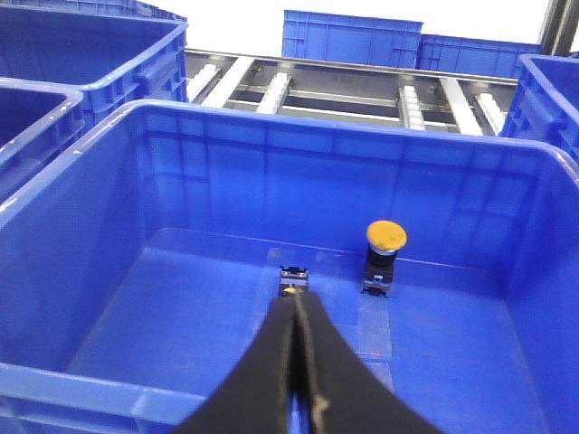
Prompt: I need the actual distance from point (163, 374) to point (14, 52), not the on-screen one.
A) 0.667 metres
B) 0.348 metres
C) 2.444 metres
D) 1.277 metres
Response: A) 0.667 metres

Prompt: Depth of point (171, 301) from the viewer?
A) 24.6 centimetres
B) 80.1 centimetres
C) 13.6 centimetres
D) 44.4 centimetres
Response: D) 44.4 centimetres

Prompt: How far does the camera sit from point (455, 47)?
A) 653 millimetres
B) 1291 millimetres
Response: B) 1291 millimetres

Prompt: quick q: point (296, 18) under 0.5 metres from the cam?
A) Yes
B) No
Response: B) No

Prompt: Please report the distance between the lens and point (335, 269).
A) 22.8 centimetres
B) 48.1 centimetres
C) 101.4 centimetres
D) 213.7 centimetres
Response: B) 48.1 centimetres

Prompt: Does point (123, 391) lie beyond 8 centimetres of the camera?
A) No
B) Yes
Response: B) Yes

